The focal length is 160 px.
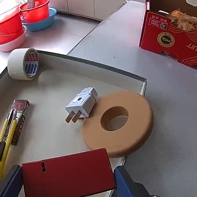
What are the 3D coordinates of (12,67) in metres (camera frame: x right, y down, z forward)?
(-0.123, -0.050, 0.203)

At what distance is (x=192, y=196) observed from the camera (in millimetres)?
155

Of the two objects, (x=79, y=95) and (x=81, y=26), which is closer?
(x=79, y=95)

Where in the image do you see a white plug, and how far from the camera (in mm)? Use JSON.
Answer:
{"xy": [82, 104], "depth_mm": 179}

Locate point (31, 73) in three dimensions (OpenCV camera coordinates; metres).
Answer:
(-0.107, -0.044, 0.240)

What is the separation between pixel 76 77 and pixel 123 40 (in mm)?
151

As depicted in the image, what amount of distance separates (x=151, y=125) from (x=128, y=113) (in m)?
0.032

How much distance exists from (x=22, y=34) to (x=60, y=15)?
52.6cm

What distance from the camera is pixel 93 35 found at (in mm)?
325

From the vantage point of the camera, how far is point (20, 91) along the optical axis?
225 mm

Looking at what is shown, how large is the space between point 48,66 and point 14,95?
73 millimetres

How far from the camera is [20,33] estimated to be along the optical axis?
3.571 ft

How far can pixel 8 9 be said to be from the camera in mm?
872

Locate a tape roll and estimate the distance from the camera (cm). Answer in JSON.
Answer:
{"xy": [23, 63], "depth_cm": 20.2}

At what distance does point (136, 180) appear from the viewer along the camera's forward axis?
16.8cm

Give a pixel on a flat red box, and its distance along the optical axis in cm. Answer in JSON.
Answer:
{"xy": [68, 175], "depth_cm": 9.9}

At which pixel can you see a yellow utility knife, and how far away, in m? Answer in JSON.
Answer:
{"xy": [7, 136], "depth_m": 0.166}

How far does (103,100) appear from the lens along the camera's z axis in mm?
195

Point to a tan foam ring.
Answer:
[118,123]

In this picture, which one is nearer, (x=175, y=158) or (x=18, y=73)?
(x=175, y=158)

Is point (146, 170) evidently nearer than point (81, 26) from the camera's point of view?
Yes

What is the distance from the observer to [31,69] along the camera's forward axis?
24.5 centimetres
